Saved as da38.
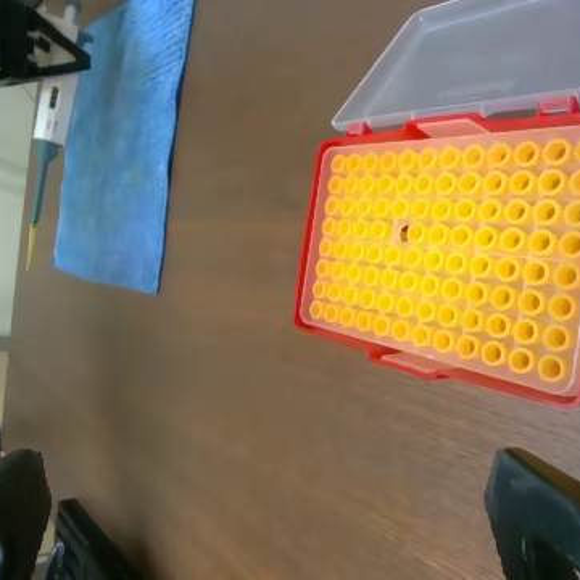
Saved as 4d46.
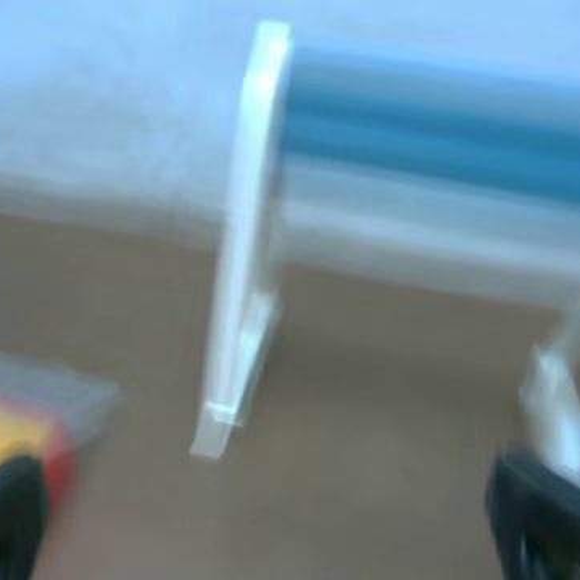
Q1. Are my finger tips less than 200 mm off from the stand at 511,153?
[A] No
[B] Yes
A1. [A] No

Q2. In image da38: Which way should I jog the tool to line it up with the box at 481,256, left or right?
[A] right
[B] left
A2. [A] right

